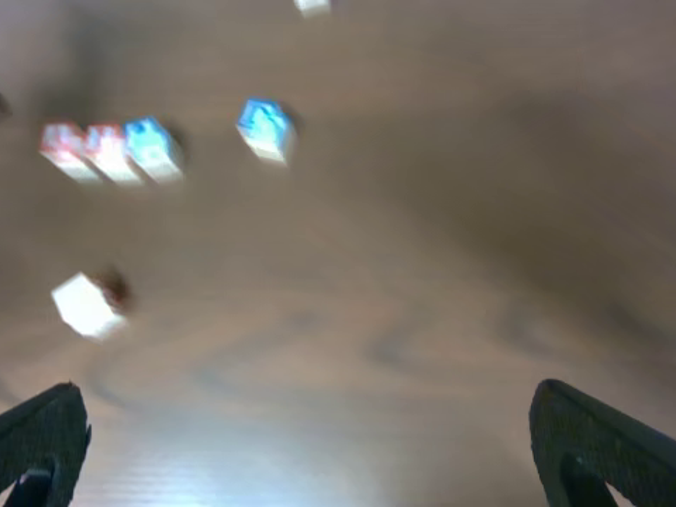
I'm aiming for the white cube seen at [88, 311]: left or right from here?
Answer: Left
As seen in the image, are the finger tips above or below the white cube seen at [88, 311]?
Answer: Below
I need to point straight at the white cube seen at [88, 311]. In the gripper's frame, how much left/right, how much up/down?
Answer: Left 17.3 cm, down 12.5 cm
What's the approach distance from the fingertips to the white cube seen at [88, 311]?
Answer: Around 23.9 cm
